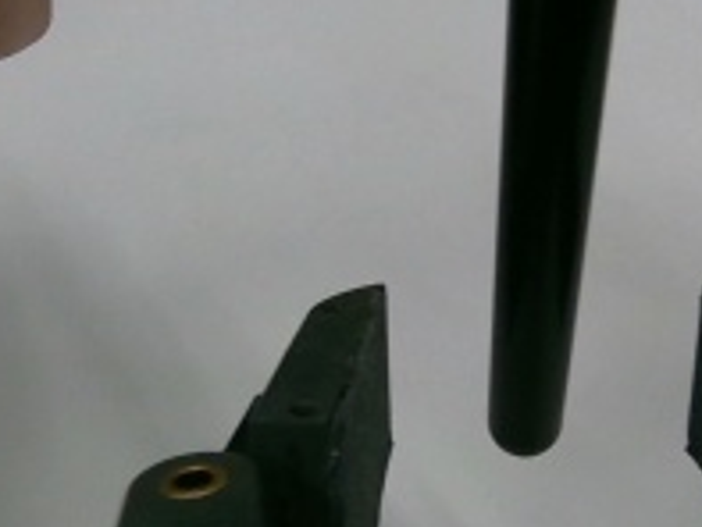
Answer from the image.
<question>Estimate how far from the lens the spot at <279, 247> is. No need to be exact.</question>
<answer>24cm</answer>
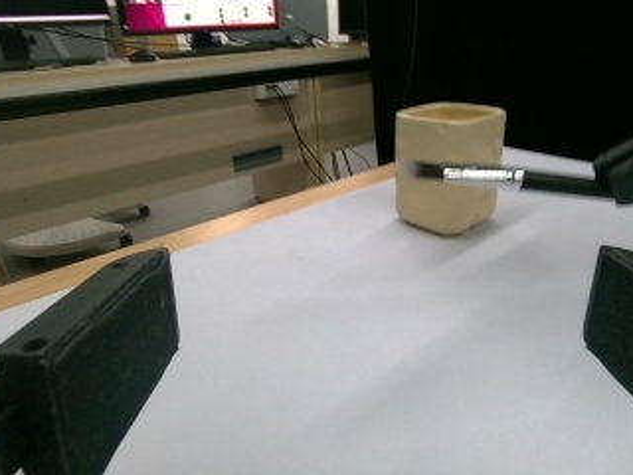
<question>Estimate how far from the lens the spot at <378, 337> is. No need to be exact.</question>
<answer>28cm</answer>
